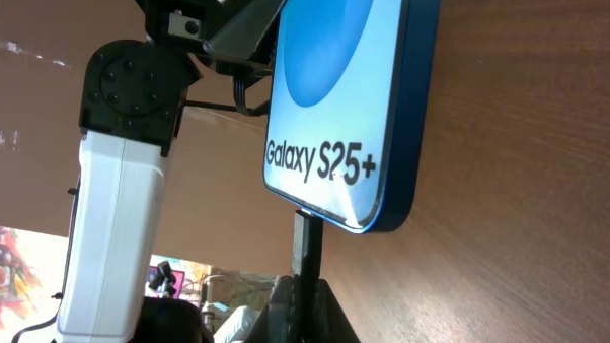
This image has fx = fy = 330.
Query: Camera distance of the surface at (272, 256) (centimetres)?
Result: Estimated at 92.0 centimetres.
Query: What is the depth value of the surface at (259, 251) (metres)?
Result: Roughly 0.906 metres.
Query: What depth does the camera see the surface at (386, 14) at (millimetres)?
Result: Its depth is about 63 millimetres.
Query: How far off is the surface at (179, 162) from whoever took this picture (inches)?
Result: Roughly 31.5 inches.
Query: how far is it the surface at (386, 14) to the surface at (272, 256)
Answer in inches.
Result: It comes to 35.6 inches.
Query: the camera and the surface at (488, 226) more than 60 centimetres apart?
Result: No
